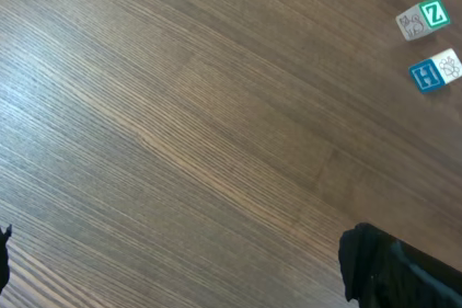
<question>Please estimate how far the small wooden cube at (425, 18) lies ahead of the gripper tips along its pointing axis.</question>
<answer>around 30.2 cm</answer>
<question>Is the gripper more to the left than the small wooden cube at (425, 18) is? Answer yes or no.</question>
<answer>yes</answer>
